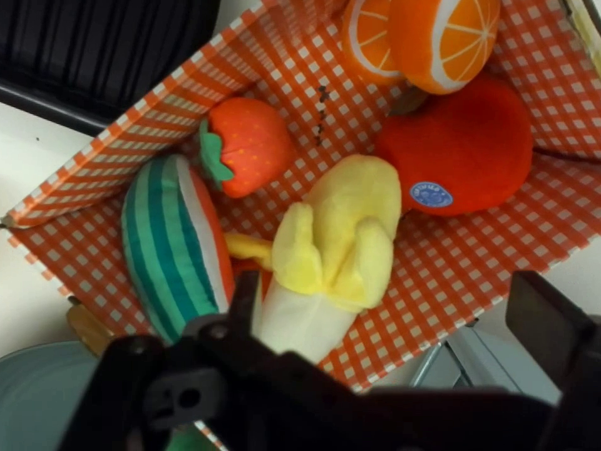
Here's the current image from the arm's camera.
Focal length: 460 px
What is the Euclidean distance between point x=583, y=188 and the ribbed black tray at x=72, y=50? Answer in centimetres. 30.2
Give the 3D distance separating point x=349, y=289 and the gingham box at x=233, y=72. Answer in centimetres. 12.1
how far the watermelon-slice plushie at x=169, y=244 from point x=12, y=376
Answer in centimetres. 20.3
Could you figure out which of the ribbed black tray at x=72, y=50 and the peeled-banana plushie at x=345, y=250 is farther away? ribbed black tray
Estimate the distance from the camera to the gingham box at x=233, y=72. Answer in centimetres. 22.6
